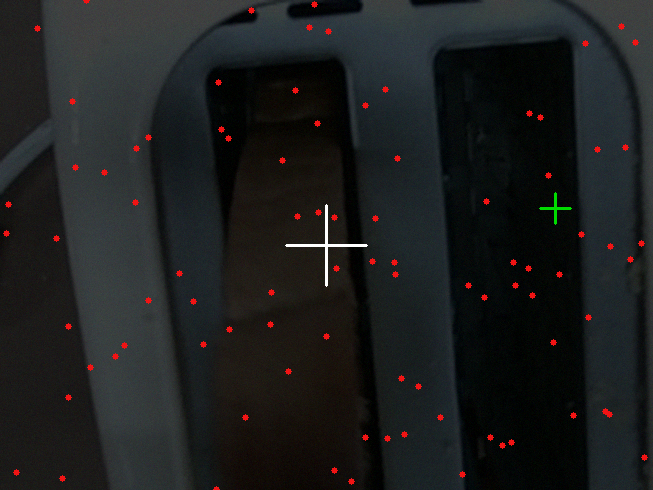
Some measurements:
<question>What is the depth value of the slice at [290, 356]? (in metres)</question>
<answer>around 0.136 meters</answer>
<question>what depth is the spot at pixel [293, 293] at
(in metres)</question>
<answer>around 0.145 meters</answer>
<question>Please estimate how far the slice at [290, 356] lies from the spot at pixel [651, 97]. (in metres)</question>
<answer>around 0.084 meters</answer>
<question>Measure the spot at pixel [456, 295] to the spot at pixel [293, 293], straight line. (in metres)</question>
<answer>around 0.093 meters</answer>
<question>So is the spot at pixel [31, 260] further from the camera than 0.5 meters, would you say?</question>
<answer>no</answer>
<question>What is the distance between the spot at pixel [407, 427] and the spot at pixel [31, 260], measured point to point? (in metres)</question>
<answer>around 0.199 meters</answer>
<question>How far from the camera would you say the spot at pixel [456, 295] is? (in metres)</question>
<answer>around 0.231 meters</answer>
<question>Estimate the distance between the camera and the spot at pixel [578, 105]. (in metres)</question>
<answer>around 0.178 meters</answer>
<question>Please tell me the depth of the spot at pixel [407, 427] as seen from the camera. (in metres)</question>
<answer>around 0.197 meters</answer>
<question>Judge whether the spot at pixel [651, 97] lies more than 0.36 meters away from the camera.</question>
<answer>no</answer>
